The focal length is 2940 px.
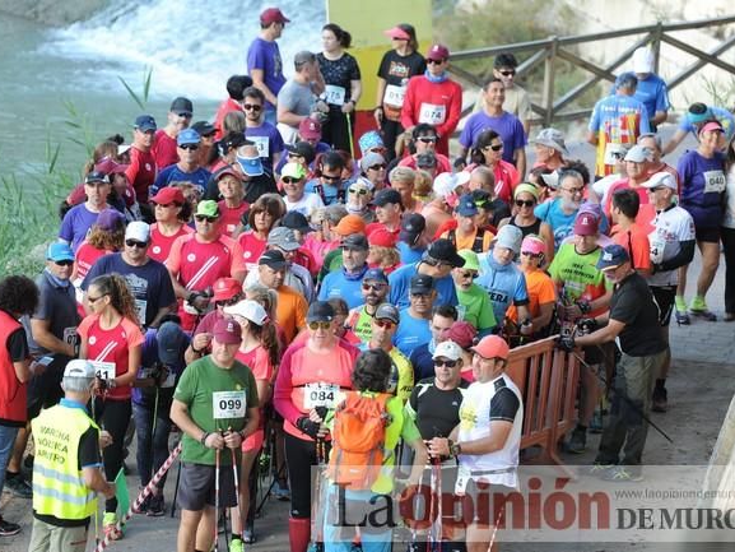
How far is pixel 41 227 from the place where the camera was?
30965 millimetres

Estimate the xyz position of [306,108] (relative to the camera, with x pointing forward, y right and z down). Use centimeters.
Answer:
(2688, -56, -152)

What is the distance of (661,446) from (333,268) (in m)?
2.53

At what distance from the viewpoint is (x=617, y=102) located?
2660 centimetres

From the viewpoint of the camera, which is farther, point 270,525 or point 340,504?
point 270,525

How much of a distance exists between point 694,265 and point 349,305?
9110 mm

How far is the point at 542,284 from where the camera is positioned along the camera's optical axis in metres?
19.4

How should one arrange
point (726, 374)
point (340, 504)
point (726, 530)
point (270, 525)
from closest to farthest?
point (726, 530)
point (340, 504)
point (270, 525)
point (726, 374)

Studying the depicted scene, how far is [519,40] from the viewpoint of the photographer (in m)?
55.1

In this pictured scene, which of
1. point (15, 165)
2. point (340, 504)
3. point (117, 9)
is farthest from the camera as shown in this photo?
point (117, 9)

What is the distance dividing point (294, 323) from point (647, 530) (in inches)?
103

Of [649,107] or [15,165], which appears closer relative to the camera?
[649,107]

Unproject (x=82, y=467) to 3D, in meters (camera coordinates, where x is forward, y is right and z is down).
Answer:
(14.51, -1.41, 0.94)

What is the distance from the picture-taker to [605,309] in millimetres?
19776

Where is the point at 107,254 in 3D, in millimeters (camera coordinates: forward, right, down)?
(18865, -1666, -139)

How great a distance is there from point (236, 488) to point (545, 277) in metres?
4.13

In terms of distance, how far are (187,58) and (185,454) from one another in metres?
48.5

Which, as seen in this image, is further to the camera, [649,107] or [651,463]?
[649,107]

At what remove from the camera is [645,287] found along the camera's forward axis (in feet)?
60.9

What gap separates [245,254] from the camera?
20.1 meters

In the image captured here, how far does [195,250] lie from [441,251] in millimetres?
2360

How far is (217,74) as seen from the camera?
61.6m

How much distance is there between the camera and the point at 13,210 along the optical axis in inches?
1279
